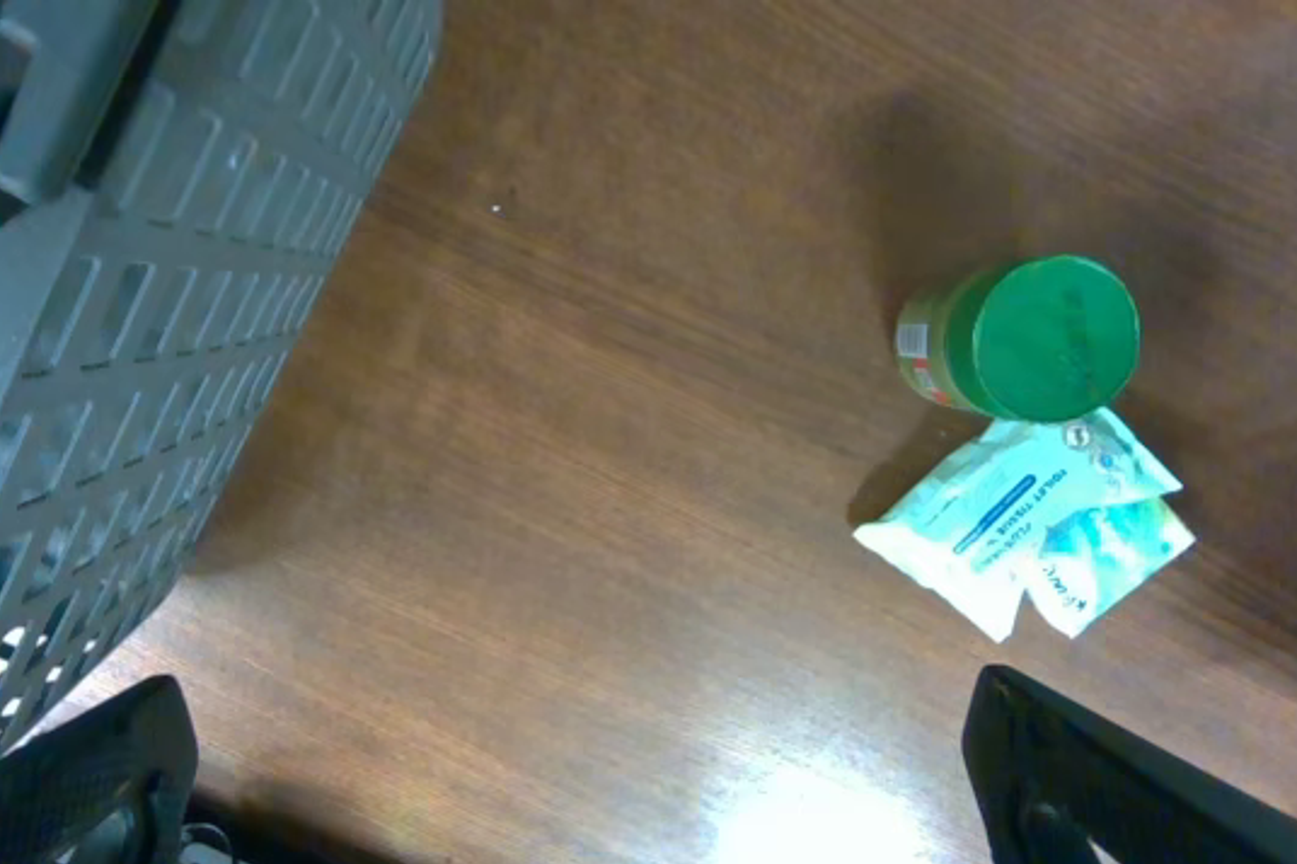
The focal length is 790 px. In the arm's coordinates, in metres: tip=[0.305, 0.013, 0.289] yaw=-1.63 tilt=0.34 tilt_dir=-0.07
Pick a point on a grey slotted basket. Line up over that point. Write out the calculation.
Grey slotted basket: pixel (112, 318)
Going straight down, the gripper lands at: (583, 438)
Gap right in the image ≈ -0.109 m
Gap up in the image ≈ 0.051 m
Image right, in the arm's axes = (cos(yaw), sin(yaw)) = (cos(-1.63), sin(-1.63)) = (-0.059, -0.998)
Image up, in the arm's axes = (-sin(yaw), cos(yaw)) = (0.998, -0.059)
Move = gap right * image right + gap up * image up = -0.109 * (-0.059, -0.998) + 0.051 * (0.998, -0.059) = (0.057, 0.106) m
Target = tip + move = (0.305, 0.013) + (0.057, 0.106) = (0.362, 0.119) m
Distance to move = sqrt(0.057^2 + 0.106^2) = 0.120 m
Lined up to begin with (within 0.02 m)? 0.120 >= 0.02, so no
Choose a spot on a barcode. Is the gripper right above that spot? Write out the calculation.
Barcode: pixel (913, 330)
Going straight down, the gripper lands at: (583, 438)
Gap right in the image ≈ 0.151 m
Gap up in the image ≈ 0.054 m
Image right, in the arm's axes = (cos(yaw), sin(yaw)) = (cos(-1.63), sin(-1.63)) = (-0.059, -0.998)
Image up, in the arm's axes = (-sin(yaw), cos(yaw)) = (0.998, -0.059)
Move = gap right * image right + gap up * image up = 0.151 * (-0.059, -0.998) + 0.054 * (0.998, -0.059) = (0.045, -0.154) m
Target = tip + move = (0.305, 0.013) + (0.045, -0.154) = (0.350, -0.141) m
Distance to move = sqrt(0.045^2 + (-0.154)^2) = 0.160 m
Lined up (within 0.02 m)? 0.160 >= 0.02, so no
